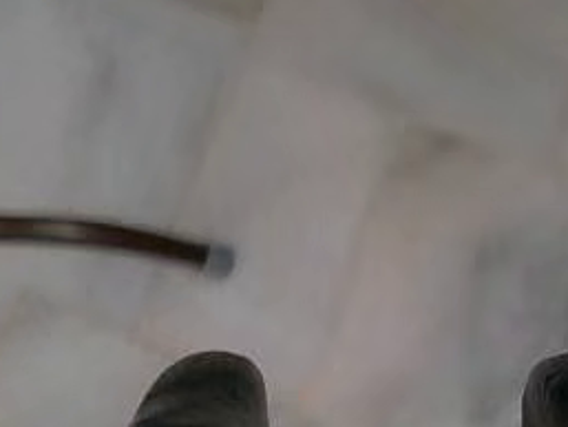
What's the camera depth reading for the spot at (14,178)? approx. 79.1 cm
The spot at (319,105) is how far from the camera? approx. 80.5 cm
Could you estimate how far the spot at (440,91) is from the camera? approx. 80.9 cm
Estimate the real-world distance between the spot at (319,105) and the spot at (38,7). approx. 28.2 cm
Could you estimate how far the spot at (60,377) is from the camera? approx. 70.0 cm
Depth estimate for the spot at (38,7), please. approx. 85.5 cm
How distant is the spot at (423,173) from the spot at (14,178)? approx. 35.7 cm
